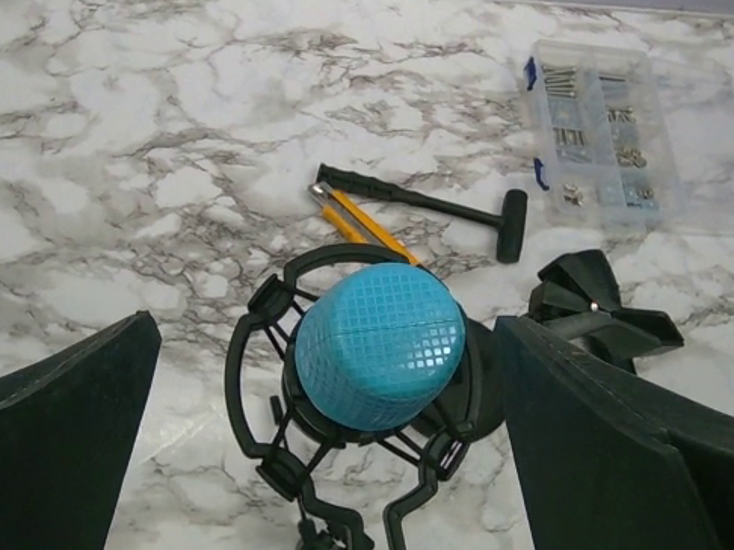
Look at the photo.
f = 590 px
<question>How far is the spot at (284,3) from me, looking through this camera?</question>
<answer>roughly 24.6 in</answer>
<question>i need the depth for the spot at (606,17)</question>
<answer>roughly 27.8 in</answer>
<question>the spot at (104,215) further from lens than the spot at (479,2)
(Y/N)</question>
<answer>N</answer>
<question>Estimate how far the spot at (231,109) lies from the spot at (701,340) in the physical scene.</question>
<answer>roughly 20.0 in</answer>
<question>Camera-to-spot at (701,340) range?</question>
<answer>roughly 22.7 in</answer>
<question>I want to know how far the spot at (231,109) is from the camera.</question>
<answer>roughly 22.4 in</answer>
